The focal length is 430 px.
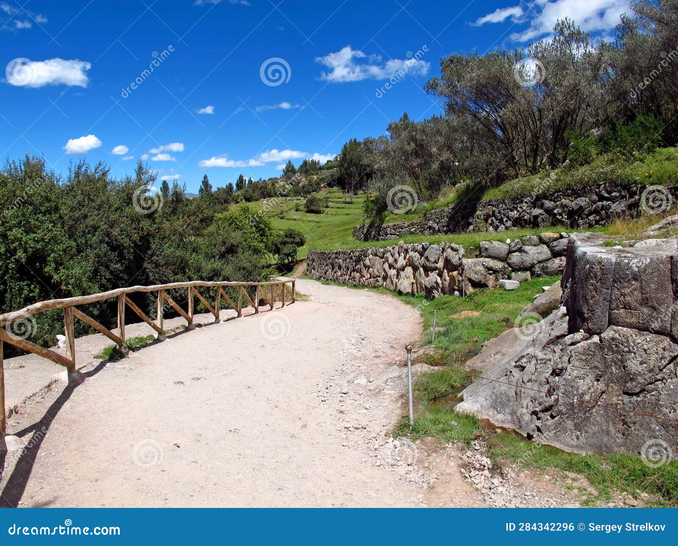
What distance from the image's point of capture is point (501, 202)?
59.5 feet

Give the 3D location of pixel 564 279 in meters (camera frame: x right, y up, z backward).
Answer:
(3.85, -0.11, -7.30)

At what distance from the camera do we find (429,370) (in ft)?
25.2

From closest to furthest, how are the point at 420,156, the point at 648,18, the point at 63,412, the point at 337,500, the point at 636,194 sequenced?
the point at 337,500, the point at 63,412, the point at 636,194, the point at 648,18, the point at 420,156

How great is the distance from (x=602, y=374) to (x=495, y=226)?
14.3 m

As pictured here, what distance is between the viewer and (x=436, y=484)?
4.72m

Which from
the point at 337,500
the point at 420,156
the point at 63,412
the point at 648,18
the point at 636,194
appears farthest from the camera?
the point at 420,156

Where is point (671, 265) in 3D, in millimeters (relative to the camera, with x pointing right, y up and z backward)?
(3553, 79, -4566)

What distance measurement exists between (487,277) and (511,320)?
4682 mm

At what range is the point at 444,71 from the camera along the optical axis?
2008cm

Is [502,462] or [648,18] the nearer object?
[502,462]

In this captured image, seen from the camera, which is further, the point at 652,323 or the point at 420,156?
the point at 420,156

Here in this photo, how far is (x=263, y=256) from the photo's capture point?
3300cm

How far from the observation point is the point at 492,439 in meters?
5.35

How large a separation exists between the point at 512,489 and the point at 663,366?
207cm

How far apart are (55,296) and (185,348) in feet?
14.8

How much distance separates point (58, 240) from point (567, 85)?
18.3 metres

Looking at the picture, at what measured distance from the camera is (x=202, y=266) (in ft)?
62.2

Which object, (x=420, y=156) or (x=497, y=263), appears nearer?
(x=497, y=263)

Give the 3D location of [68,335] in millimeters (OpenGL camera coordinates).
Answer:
(-4117, -959, -6520)

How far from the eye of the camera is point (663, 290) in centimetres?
458

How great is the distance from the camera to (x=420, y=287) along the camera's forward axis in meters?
18.3

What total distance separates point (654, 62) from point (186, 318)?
18.4m
